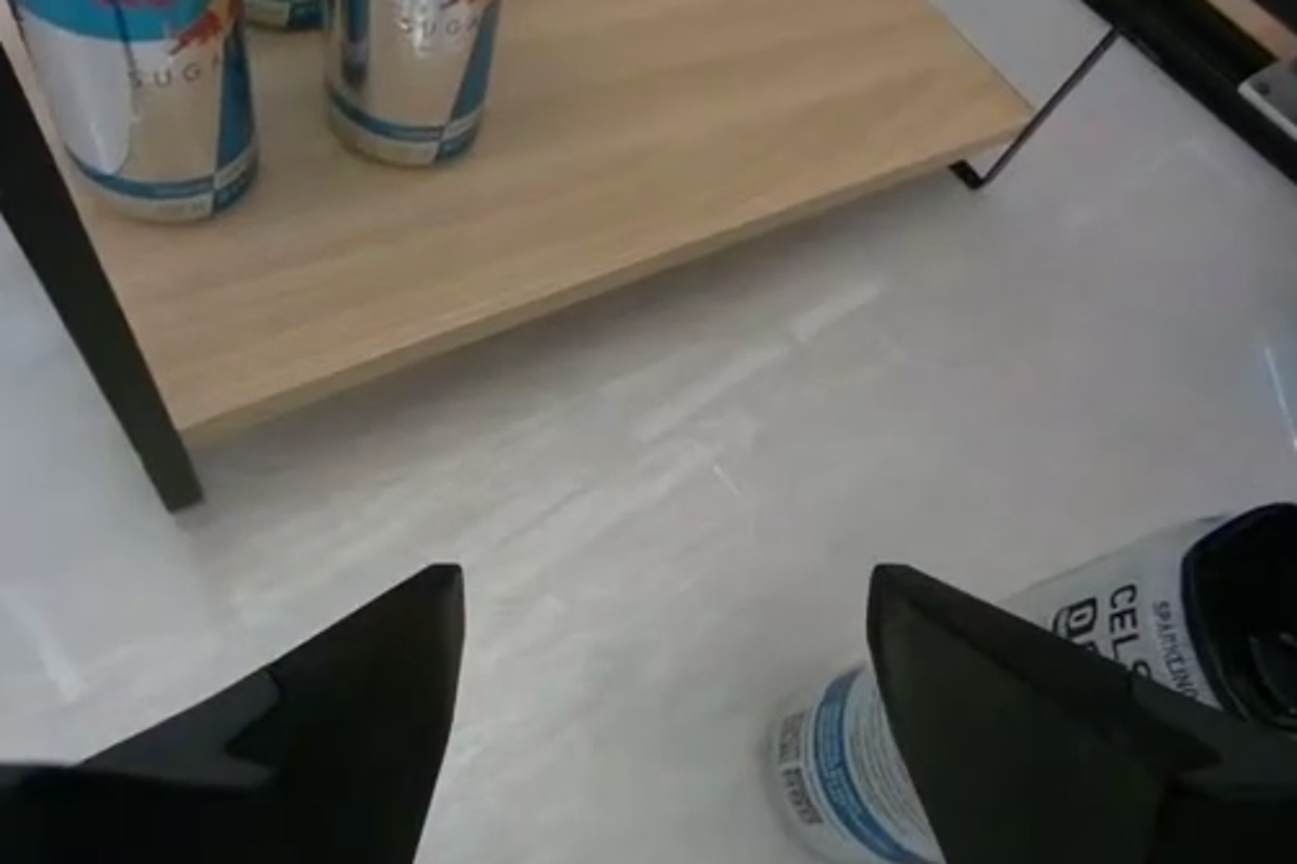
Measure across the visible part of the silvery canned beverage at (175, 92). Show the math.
Physical size ≈ 4.7 cm
Edges: (51, 104), (248, 86)
Apparent size = √((248 - 51)² + (104 - 86)²) = 198 px
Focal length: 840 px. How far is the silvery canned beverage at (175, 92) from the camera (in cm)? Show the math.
Depth = focal length · physical size / apparent size = 840 · 4.7 / 198 = 19.9 cm
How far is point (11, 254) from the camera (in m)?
0.278
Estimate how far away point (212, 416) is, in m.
0.222
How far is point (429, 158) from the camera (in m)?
0.271
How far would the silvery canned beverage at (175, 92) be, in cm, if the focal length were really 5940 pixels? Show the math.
Depth = focal length · physical size / apparent size = 5940 · 4.7 / 198 = 141.0 cm
